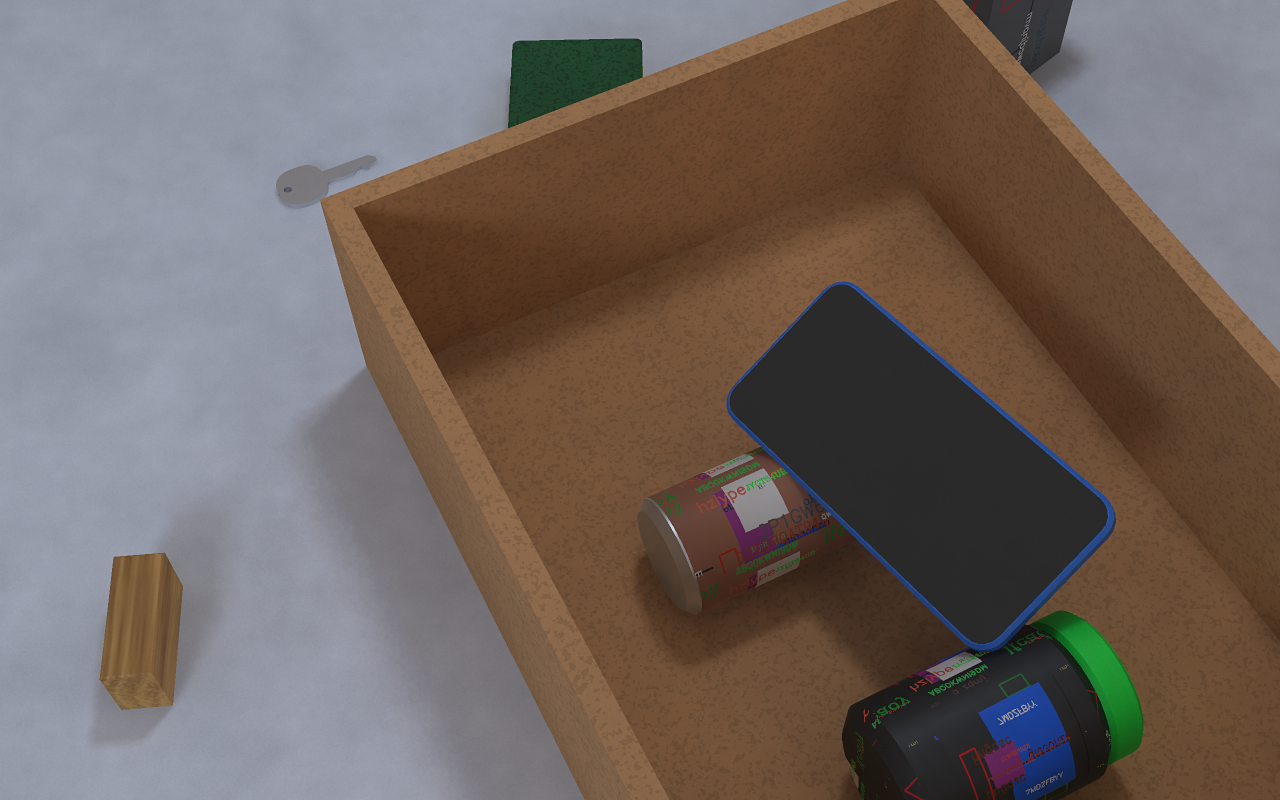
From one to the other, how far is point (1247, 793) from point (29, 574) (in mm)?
522

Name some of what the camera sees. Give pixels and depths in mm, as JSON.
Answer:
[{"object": "jar", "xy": [999, 720], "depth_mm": 597}, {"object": "phone", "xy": [920, 466], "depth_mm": 648}]

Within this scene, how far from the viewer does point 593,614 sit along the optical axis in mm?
698

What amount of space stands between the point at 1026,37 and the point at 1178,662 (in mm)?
339

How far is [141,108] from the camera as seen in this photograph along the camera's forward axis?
876 millimetres

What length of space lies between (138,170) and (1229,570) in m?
0.570

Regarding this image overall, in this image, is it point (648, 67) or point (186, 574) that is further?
point (648, 67)

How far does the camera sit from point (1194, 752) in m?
0.657

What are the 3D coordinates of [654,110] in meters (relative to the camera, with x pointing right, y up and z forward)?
(0.006, 0.127, 0.717)

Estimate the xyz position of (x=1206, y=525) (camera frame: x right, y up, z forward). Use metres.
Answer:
(0.244, -0.054, 0.701)

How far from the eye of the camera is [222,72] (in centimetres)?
89.0

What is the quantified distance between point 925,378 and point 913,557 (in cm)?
7.4

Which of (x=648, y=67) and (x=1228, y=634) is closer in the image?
(x=1228, y=634)

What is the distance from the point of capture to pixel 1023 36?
838 millimetres

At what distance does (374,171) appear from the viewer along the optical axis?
0.847m

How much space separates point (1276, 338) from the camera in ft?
2.541

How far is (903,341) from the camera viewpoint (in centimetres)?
66.8

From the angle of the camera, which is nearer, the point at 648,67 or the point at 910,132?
the point at 910,132
